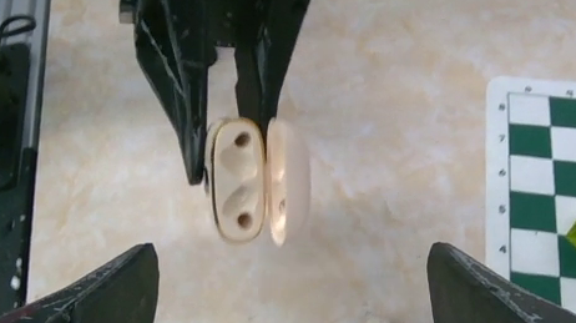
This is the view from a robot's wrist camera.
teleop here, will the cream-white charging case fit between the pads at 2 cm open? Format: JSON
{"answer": false}
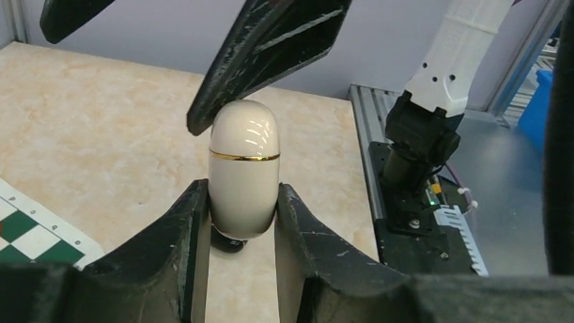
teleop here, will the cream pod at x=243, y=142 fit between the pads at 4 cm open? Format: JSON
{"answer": true}
